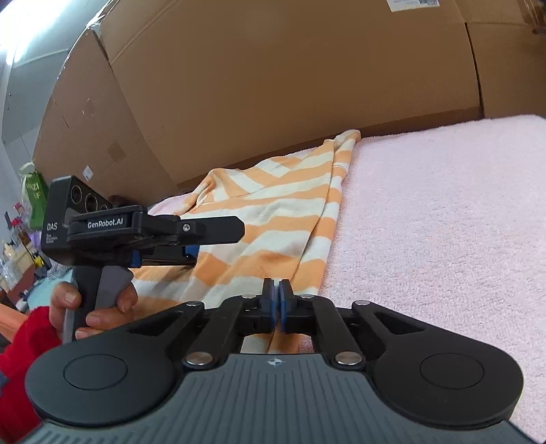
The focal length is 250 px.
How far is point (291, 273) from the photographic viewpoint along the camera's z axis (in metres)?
0.177

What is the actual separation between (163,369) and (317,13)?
41.8cm

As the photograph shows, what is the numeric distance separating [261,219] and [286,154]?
226 mm

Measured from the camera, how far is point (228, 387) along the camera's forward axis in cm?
4.8

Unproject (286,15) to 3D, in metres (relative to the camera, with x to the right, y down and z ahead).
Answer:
(0.015, -0.313, 0.286)

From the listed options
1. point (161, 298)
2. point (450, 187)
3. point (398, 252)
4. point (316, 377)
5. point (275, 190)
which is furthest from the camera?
point (275, 190)

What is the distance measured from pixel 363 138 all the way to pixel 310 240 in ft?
0.812

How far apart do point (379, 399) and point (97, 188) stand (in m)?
0.936

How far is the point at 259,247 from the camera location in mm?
212

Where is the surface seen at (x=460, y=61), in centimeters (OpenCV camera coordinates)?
(27.4, -24.4, 24.7)

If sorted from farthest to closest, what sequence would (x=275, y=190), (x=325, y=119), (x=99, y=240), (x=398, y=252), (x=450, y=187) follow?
(x=325, y=119) → (x=275, y=190) → (x=450, y=187) → (x=398, y=252) → (x=99, y=240)

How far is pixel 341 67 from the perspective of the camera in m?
0.321

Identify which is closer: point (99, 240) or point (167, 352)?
point (167, 352)

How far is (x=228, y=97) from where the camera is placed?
1.322 feet

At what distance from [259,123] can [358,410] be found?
0.442 meters

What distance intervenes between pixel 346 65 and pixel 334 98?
5.9 centimetres

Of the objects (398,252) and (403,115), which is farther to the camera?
(403,115)

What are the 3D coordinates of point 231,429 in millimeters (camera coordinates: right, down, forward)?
(-9, 39, 36)

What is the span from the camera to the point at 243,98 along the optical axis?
1.304 ft

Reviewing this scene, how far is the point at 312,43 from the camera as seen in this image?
12.10 inches

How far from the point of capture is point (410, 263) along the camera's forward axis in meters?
0.144

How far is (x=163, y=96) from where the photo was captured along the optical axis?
42.7 centimetres
